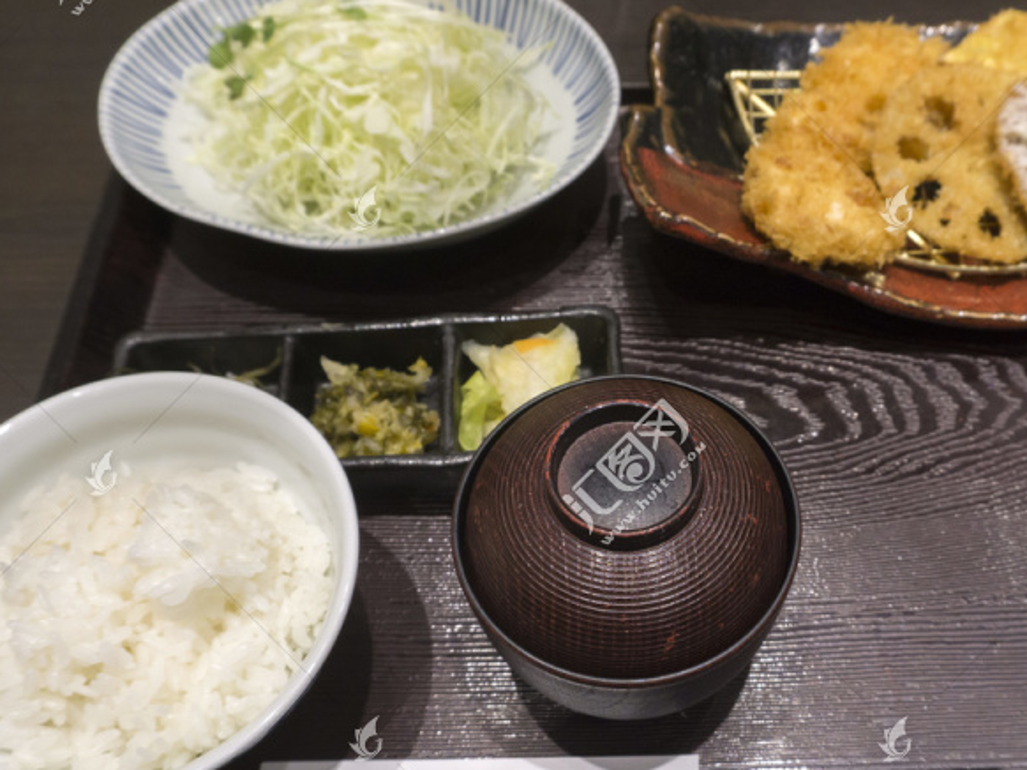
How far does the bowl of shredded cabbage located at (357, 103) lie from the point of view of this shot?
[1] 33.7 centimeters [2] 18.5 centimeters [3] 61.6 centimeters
[1]
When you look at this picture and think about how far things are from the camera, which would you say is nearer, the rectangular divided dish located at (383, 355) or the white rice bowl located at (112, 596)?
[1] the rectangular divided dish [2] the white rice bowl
[2]
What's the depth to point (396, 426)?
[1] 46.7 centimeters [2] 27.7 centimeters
[2]
